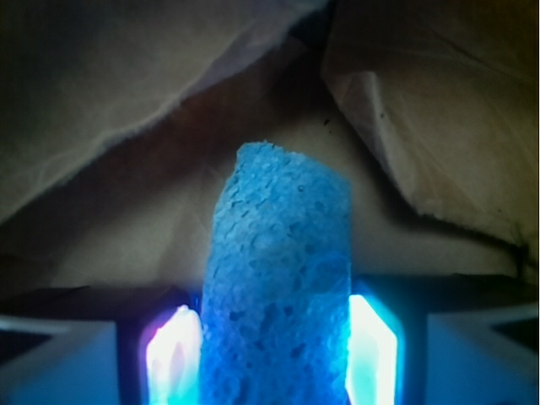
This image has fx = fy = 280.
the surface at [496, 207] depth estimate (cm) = 6.2
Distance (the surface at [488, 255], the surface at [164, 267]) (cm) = 7.8
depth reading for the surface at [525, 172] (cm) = 6.3
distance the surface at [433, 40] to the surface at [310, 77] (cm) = 3.6
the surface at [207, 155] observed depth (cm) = 7.6
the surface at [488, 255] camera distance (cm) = 6.1
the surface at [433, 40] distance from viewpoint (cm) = 7.4
